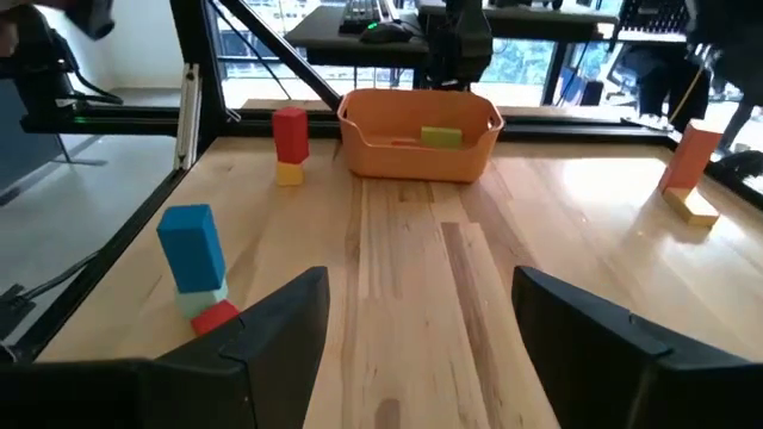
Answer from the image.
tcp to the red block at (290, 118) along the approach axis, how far 14.1 in
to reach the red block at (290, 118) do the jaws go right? no
